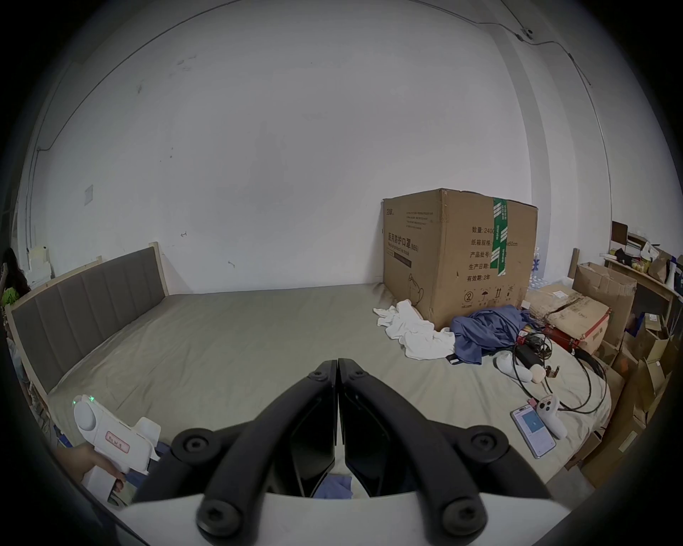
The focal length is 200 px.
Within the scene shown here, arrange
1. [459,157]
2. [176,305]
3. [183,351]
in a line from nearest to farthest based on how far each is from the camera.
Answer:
[183,351], [176,305], [459,157]

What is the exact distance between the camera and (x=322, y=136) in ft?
3.120

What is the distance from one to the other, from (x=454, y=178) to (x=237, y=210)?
4.400 feet

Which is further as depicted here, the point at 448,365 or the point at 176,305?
the point at 176,305

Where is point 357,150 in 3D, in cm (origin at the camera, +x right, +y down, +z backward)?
(9.0, -68.6, -99.2)

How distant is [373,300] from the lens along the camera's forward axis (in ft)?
3.129

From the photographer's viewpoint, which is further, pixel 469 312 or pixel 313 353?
pixel 469 312

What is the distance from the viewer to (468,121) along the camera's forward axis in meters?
0.948

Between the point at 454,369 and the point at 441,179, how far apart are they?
1091 millimetres

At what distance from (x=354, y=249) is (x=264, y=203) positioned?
577mm

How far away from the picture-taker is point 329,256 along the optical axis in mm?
1152

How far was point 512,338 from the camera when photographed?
19.19 inches

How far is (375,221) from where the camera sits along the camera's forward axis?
1.121 m

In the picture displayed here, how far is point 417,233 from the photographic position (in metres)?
0.706

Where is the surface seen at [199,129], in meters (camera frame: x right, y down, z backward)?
(-0.883, -0.895, -0.834)

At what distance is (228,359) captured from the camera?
539mm

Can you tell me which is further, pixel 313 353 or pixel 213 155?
pixel 213 155

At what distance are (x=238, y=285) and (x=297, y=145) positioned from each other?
89.0 centimetres

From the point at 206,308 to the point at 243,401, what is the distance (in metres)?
0.677

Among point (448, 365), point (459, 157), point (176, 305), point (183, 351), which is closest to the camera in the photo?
point (448, 365)

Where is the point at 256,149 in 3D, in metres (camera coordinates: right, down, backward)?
(-0.479, -0.698, -0.934)

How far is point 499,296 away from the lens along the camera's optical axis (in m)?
0.629

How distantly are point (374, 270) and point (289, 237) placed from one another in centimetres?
53.7
